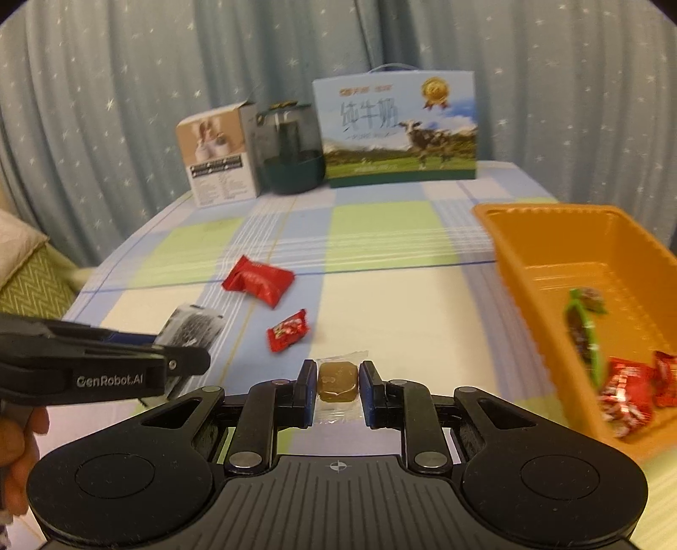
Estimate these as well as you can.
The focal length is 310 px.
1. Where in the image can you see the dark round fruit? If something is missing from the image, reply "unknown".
unknown
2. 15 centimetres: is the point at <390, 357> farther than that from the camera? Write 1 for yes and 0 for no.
1
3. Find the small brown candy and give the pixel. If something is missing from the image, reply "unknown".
<337, 382>
